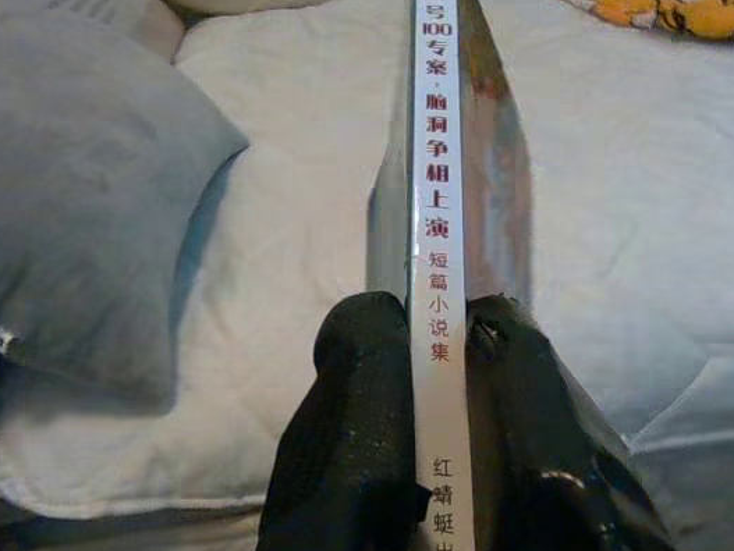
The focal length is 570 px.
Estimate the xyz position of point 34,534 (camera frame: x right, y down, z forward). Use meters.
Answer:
(-0.234, 0.183, 0.405)

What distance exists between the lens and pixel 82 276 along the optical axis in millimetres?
378

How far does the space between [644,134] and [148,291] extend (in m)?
0.522

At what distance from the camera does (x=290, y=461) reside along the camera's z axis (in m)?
0.065

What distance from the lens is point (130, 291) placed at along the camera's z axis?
0.403 meters

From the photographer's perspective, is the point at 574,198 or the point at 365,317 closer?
the point at 365,317

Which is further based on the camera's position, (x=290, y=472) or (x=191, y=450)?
(x=191, y=450)

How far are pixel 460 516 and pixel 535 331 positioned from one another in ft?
0.091

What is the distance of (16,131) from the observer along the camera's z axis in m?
0.393

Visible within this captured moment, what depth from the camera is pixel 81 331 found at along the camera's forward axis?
1.237 ft

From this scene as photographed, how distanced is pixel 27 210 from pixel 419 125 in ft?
1.142

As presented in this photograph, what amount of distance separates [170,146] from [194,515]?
0.310 meters

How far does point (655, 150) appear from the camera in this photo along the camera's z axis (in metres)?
0.574

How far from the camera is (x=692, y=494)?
0.465 meters

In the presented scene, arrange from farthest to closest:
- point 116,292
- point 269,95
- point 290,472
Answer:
1. point 269,95
2. point 116,292
3. point 290,472

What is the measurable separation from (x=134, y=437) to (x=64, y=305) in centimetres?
10.7

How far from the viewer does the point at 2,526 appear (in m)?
0.399

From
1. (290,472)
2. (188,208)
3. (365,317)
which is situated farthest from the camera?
(188,208)

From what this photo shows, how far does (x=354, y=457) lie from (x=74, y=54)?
1.769 ft

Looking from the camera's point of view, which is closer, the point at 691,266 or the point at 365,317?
the point at 365,317

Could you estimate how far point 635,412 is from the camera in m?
0.415

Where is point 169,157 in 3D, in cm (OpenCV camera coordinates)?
(-17.2, -10.2, 50.1)

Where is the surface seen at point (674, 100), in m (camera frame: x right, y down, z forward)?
(0.361, -0.205, 0.652)
